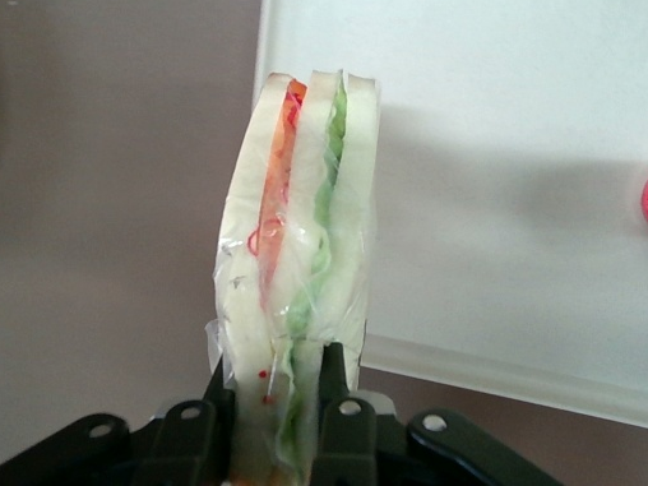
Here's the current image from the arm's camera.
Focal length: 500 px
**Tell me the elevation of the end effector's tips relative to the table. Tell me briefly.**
The tool tip's height over the table is 161 mm.

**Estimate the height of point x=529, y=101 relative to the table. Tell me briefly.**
Relative to the table, the height of point x=529, y=101 is 0 mm.

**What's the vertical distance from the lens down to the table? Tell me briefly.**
The camera is 301 mm above the table.

